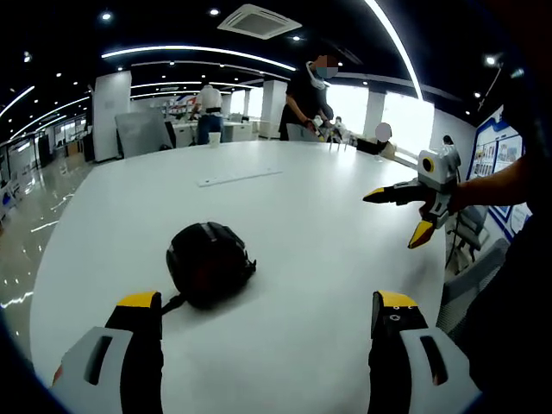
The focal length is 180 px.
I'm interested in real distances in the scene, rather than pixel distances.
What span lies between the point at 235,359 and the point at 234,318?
0.051m

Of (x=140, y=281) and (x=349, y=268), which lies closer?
(x=140, y=281)

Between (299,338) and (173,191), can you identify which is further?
(173,191)

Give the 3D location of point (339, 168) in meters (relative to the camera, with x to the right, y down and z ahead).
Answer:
(0.324, -0.192, 0.811)

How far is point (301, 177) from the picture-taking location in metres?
0.620

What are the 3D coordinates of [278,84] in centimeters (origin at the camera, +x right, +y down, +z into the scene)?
(22.2, -424.5, 518.1)

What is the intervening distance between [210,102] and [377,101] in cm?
476.5

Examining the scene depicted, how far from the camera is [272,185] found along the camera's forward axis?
526mm

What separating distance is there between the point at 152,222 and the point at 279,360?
330 millimetres

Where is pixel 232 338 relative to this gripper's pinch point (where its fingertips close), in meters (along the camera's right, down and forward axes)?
(-0.045, 0.080, 0.039)

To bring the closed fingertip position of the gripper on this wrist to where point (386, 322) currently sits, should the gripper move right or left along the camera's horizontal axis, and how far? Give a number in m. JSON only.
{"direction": "right", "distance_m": 0.052}

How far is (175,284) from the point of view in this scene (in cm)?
15.2

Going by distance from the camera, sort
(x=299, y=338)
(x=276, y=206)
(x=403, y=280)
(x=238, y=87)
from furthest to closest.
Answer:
(x=238, y=87), (x=276, y=206), (x=403, y=280), (x=299, y=338)

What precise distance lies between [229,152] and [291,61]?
4739 millimetres

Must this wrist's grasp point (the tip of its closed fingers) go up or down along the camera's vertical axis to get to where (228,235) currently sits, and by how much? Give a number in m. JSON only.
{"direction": "up", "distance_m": 0.032}

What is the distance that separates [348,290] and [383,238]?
184 mm

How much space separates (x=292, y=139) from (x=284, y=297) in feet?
4.835

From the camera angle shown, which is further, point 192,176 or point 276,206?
point 192,176

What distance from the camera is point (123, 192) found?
41.0 cm

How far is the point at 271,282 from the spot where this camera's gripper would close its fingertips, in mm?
121

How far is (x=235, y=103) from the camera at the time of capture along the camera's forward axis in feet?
18.891

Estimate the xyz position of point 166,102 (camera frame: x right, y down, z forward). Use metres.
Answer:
(-3.553, -3.584, 4.567)

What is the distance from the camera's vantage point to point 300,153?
101.5 cm

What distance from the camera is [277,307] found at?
0.196 metres

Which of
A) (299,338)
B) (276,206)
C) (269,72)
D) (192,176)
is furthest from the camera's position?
(269,72)

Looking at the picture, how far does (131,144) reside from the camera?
2.715ft

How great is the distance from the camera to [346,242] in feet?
1.038
